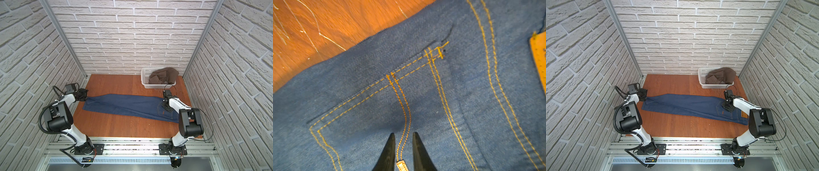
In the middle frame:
How far across, left or right, is the back pocket seen at 376,106 from the jaws?
A. left: 2.9 centimetres
B. right: 2.9 centimetres

A.

In the direction the fingers point, how far is the back pocket seen at 376,106 ahead of the jaws?

2.1 centimetres.

In the wrist cam view, is the back pocket seen at 376,106 up or down from where the gripper points, and by how much?

Up: 1.9 centimetres.

